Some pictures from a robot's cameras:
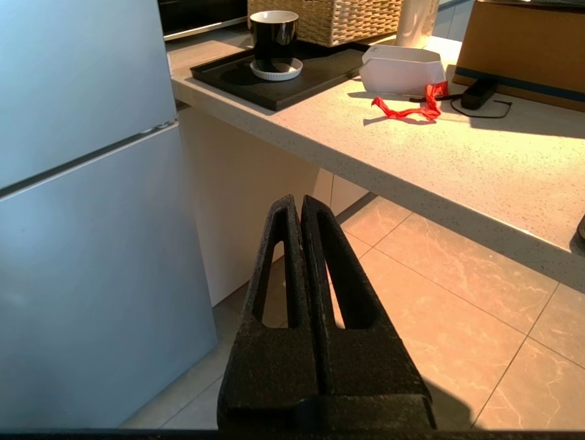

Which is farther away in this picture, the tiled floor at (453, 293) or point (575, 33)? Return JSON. {"result": "tiled floor at (453, 293)"}
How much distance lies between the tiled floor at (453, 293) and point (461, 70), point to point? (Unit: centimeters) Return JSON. {"result_cm": 84.6}
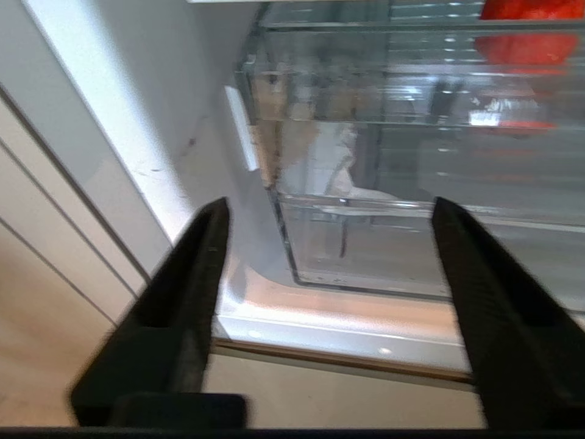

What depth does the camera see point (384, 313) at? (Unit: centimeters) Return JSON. {"result_cm": 22.7}
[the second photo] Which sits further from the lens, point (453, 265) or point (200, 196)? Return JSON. {"result": "point (200, 196)"}
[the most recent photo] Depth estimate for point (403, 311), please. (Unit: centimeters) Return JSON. {"result_cm": 22.6}
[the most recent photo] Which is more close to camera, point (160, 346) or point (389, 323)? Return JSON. {"result": "point (160, 346)"}
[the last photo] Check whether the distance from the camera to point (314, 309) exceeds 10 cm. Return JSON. {"result": true}
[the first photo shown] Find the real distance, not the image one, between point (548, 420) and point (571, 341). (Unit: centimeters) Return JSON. {"result_cm": 29.6}
